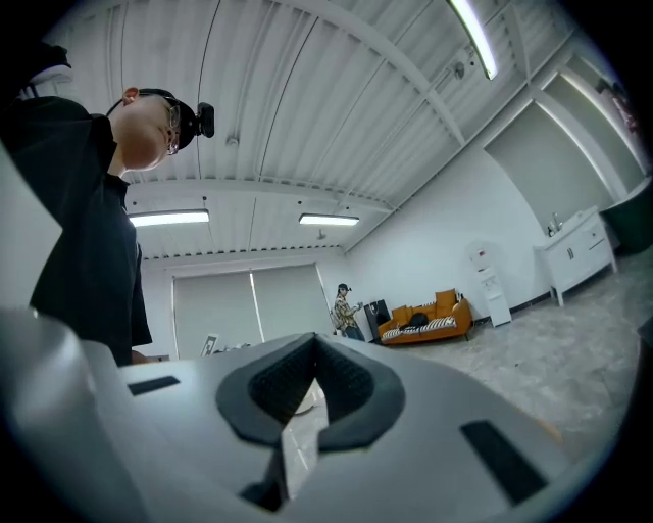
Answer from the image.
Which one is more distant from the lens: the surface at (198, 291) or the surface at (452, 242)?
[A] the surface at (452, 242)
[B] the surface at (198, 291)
B

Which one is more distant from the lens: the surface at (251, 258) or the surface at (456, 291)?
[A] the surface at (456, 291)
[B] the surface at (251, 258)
B

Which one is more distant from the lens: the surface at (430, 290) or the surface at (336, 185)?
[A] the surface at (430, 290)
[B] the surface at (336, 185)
A

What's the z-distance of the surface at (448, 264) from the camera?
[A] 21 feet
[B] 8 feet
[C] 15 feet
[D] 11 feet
B

